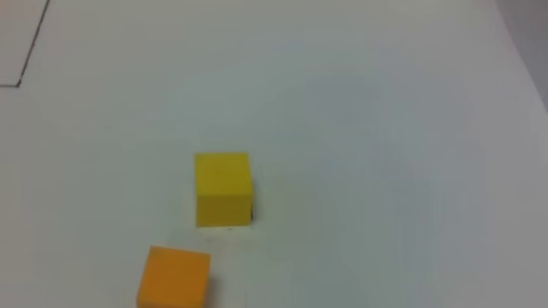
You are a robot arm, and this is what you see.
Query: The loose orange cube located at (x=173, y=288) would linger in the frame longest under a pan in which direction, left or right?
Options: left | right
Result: left
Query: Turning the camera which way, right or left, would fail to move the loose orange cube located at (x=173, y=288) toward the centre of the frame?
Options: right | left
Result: right
